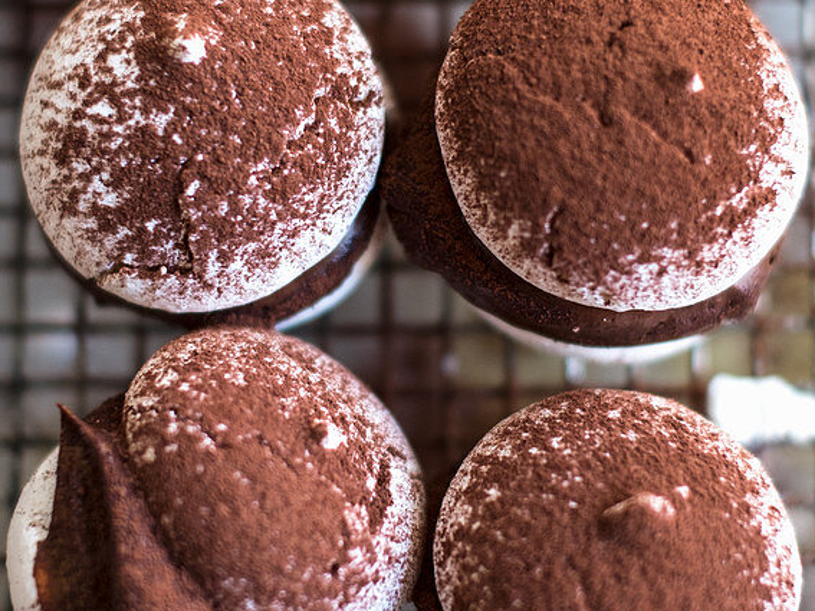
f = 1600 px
### From this vantage point, how far off is the macaron shell at (620, 131)?
a. 2.0 inches
b. 12.8 inches
c. 6.9 inches
d. 3.8 inches
c.

